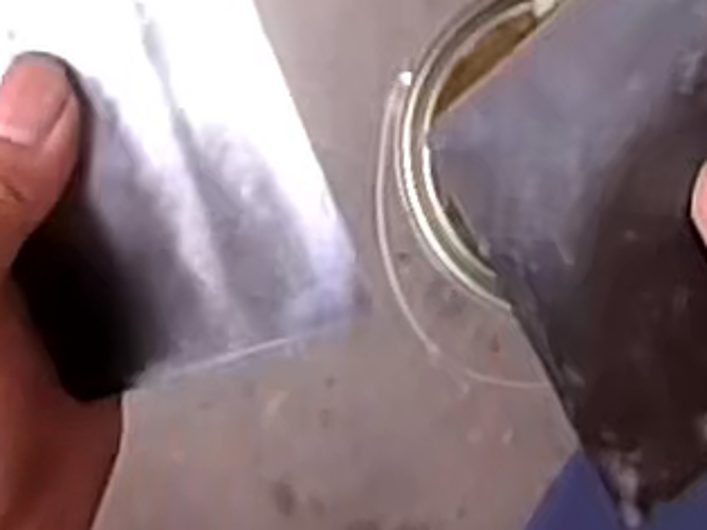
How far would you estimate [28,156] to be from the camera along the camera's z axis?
1.016 ft

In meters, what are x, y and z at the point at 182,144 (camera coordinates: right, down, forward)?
(-0.035, -0.025, 0.317)

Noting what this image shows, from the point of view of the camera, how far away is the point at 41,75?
31.5 cm

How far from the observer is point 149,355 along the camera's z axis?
13.45 inches

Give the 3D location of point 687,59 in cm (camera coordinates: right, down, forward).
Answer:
(7.3, -4.5, 33.0)

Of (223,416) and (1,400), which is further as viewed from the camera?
(223,416)

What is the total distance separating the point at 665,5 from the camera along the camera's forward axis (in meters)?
0.32

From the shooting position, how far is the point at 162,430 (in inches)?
33.31

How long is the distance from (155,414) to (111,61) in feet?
1.80

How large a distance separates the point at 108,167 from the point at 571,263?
10.2cm

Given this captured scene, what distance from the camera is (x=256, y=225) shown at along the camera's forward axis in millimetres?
319

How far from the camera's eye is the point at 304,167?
31.3 centimetres

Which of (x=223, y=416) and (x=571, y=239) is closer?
(x=571, y=239)

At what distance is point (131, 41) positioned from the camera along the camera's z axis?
1.026 feet

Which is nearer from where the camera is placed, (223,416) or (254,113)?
(254,113)

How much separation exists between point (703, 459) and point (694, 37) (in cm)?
11.0

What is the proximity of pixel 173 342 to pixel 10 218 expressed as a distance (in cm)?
4.9

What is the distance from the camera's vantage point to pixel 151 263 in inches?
12.99

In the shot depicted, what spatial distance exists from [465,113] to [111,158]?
0.07 m

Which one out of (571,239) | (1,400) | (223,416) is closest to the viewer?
(1,400)

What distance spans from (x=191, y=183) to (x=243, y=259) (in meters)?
0.02

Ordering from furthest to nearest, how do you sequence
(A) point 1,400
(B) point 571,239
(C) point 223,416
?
(C) point 223,416 → (B) point 571,239 → (A) point 1,400

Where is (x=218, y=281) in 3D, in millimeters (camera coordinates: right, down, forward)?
(-28, 3, 327)
